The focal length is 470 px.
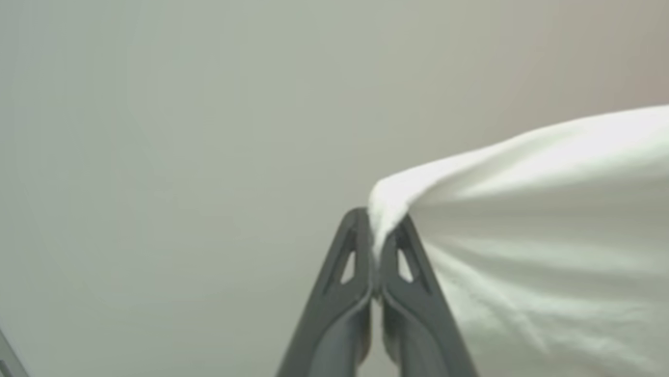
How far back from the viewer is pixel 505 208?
0.12 m

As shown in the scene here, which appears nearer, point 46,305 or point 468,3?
point 468,3

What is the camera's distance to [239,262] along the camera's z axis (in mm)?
321

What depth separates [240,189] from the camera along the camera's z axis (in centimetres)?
29.6

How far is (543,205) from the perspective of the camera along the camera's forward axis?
0.393 feet

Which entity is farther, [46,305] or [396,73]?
[46,305]

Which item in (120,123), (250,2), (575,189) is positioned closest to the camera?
(575,189)

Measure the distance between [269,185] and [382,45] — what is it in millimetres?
108

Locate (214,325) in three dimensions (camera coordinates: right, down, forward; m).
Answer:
(-0.088, 0.100, 0.346)

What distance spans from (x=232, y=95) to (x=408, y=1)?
10.9cm

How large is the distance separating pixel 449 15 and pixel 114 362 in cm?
34.2

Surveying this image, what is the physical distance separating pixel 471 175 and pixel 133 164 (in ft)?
0.77

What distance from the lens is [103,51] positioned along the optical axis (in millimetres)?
259

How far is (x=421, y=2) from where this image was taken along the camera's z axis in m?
0.25

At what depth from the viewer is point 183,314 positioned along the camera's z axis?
34.2cm

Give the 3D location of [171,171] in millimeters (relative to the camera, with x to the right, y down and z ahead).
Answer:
(-100, -11, 291)

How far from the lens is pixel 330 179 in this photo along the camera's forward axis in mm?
294

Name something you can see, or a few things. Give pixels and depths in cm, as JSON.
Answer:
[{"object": "white sleeve", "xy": [637, 246], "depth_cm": 13.2}]
